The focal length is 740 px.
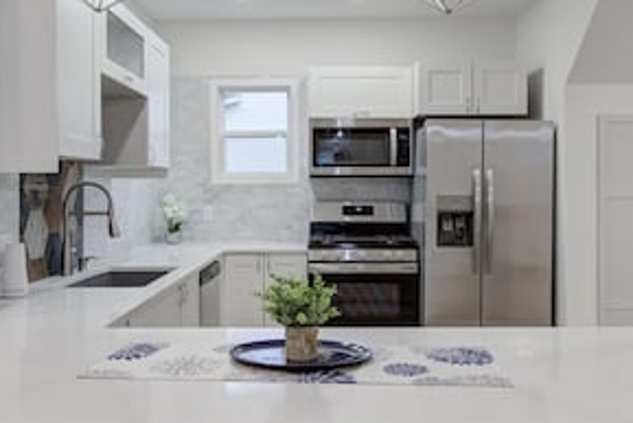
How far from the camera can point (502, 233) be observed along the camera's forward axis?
191 inches

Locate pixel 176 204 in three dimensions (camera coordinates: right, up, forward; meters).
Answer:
(-1.08, 0.06, 5.68)

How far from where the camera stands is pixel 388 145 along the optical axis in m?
5.30

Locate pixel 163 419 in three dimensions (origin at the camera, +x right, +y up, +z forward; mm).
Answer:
(-283, -382, 1379)

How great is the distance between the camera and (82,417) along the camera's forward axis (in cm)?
138

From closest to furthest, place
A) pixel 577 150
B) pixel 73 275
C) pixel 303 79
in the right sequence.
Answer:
pixel 73 275 → pixel 577 150 → pixel 303 79

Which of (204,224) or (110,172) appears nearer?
(110,172)

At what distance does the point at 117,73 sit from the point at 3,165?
923 millimetres

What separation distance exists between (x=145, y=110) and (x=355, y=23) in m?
2.29

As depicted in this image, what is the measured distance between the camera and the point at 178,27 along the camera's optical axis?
575cm

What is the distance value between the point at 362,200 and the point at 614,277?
1.86 meters

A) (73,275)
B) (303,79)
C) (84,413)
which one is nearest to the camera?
(84,413)

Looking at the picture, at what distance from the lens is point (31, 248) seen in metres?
3.31

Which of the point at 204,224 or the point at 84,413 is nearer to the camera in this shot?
the point at 84,413

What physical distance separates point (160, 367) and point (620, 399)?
1.02 m

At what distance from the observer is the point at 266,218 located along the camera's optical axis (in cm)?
583

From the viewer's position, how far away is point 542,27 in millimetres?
5117

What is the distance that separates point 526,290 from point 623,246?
0.67 metres

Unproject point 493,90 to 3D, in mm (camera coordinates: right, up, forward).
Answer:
(1220, 834, 5111)

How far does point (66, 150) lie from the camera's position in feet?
8.91

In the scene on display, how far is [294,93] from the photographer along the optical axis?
5773mm

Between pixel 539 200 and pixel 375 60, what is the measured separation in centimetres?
170

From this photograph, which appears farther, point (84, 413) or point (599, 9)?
point (599, 9)
